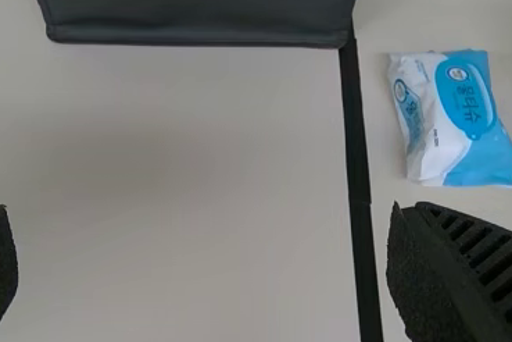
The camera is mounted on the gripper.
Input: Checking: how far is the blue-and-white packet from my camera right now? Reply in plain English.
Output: The blue-and-white packet sits 442 millimetres from the camera.
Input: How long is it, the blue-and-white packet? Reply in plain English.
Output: The longest side of the blue-and-white packet is approximately 118 millimetres.
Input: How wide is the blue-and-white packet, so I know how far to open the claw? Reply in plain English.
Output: The true width of the blue-and-white packet is 83 millimetres.
